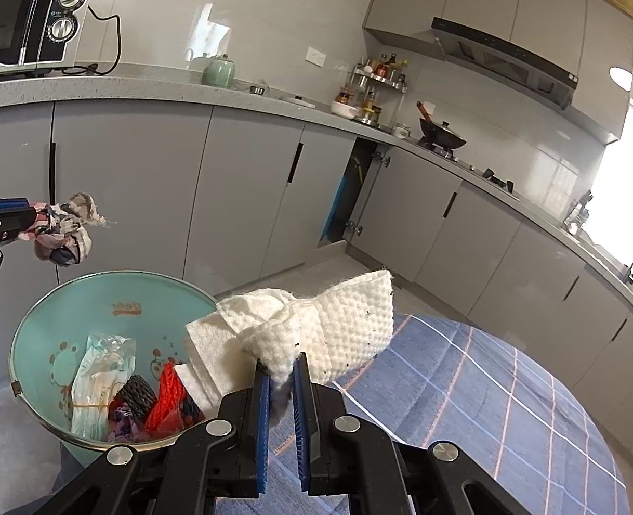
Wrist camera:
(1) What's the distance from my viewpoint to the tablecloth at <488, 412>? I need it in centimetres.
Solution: From the viewpoint of this photo, the tablecloth at <488, 412> is 29.8 centimetres away.
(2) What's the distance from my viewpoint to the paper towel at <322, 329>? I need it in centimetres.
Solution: From the viewpoint of this photo, the paper towel at <322, 329> is 13.8 centimetres away.
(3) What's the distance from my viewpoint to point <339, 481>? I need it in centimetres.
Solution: From the viewpoint of this photo, point <339, 481> is 6.1 centimetres away.
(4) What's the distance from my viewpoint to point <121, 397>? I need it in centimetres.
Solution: From the viewpoint of this photo, point <121, 397> is 29.3 centimetres away.
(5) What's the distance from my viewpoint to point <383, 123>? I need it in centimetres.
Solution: From the viewpoint of this photo, point <383, 123> is 223.8 centimetres away.
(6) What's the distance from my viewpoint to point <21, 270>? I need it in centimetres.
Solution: From the viewpoint of this photo, point <21, 270> is 47.0 centimetres away.
